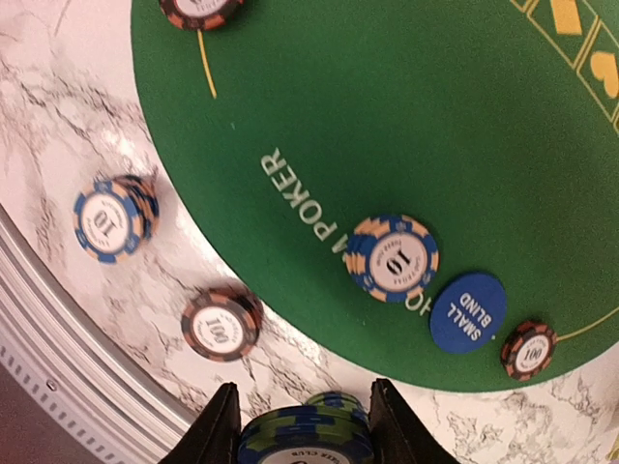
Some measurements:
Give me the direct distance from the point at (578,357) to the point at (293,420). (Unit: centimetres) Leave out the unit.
23.2
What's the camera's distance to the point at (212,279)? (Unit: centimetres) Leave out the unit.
16.6
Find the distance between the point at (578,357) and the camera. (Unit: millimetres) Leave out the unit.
175
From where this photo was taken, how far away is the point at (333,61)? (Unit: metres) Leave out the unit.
0.140
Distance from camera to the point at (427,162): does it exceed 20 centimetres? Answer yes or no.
No.
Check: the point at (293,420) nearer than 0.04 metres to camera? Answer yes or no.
No.
